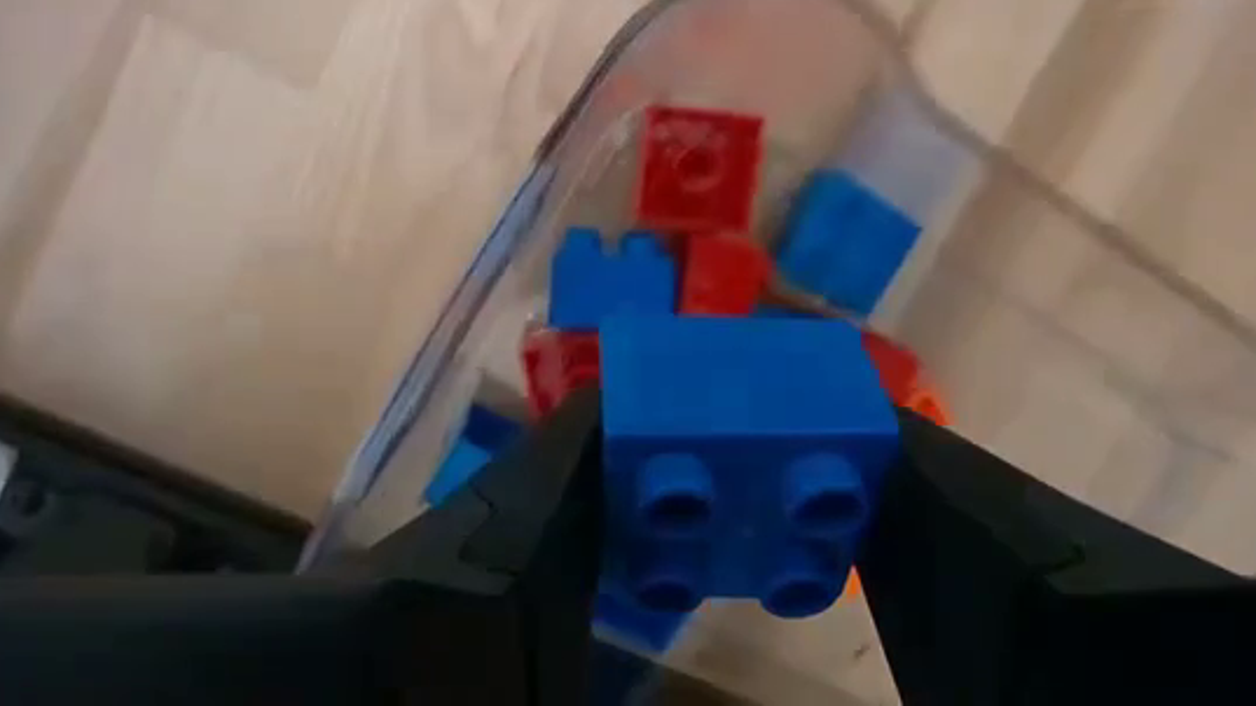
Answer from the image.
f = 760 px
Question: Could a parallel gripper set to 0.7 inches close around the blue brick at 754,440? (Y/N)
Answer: N

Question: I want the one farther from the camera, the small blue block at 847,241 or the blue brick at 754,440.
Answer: The small blue block

